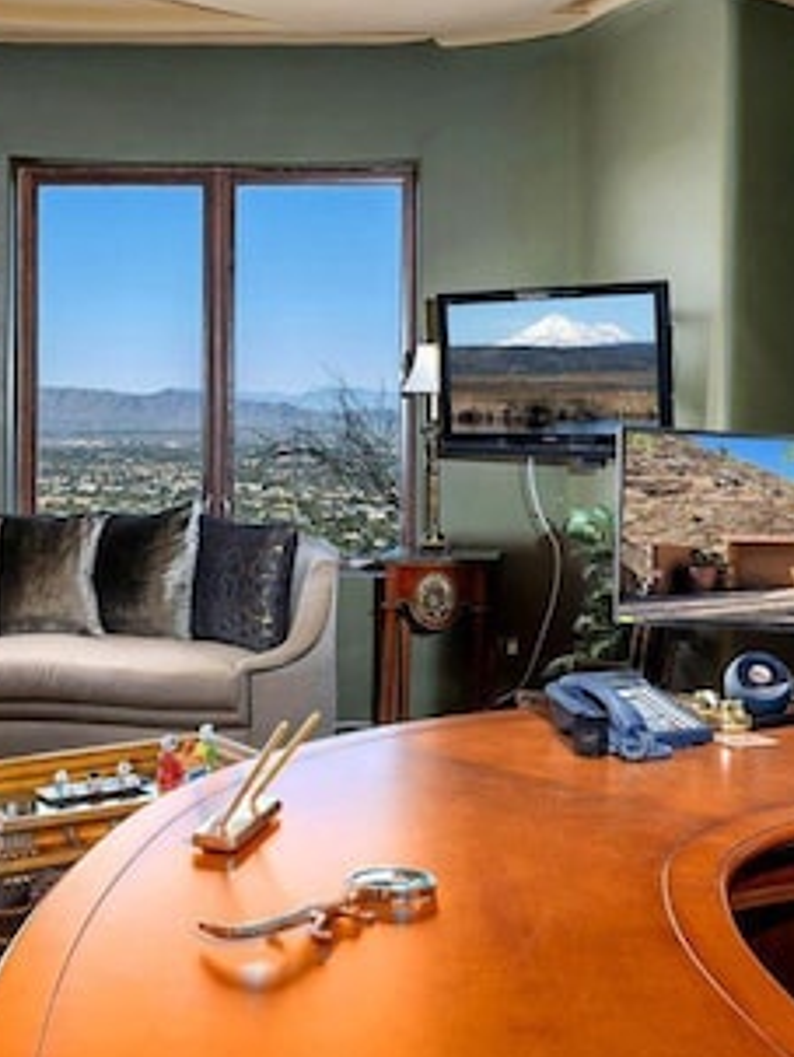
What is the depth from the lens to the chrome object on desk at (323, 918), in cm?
166.8
